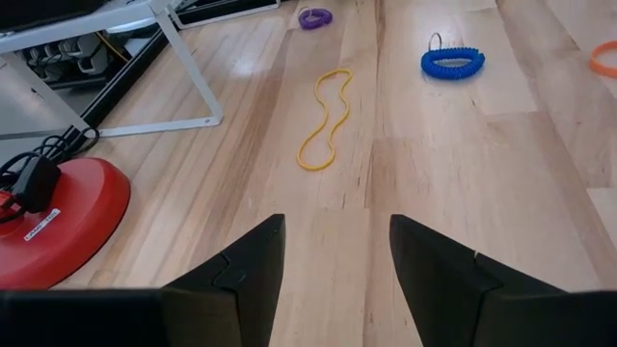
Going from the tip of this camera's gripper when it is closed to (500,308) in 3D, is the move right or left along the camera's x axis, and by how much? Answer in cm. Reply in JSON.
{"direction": "right", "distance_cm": 2.2}

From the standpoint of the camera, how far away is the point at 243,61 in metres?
0.45

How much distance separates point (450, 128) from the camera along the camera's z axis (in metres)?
0.26

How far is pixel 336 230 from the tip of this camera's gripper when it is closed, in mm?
123

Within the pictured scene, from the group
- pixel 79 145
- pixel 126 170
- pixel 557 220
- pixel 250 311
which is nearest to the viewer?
pixel 250 311

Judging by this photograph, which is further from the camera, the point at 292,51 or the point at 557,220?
the point at 292,51

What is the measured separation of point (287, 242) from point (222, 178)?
0.10 m

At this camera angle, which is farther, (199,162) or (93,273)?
(199,162)

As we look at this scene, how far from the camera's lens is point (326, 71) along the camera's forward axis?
372 mm

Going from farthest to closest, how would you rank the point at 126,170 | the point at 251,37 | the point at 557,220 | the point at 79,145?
the point at 251,37 → the point at 79,145 → the point at 126,170 → the point at 557,220

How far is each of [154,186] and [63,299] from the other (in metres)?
0.31

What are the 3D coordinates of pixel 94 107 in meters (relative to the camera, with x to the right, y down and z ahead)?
(-0.307, -0.098, 0.439)

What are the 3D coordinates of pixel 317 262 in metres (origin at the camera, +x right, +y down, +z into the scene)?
(0.005, 0.060, 0.219)

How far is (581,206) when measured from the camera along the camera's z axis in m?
0.20

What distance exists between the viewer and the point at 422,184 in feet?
0.78

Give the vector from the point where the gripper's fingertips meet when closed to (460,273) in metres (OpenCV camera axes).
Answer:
(0.021, 0.001, -0.045)

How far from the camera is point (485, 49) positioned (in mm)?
321

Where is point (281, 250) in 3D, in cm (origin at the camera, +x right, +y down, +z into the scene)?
(-0.9, 2.3, 9.7)

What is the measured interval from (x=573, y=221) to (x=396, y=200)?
0.11m

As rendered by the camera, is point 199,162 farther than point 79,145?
No

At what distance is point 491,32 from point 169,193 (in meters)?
0.38

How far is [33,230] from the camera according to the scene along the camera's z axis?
11.02 inches

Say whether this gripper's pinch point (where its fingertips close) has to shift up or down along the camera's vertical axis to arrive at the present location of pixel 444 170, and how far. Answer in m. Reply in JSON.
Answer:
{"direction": "up", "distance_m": 0.024}

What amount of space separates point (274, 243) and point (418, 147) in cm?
20.4

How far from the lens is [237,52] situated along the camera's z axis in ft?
1.54

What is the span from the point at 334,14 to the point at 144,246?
0.41m

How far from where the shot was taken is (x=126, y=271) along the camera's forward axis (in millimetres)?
259
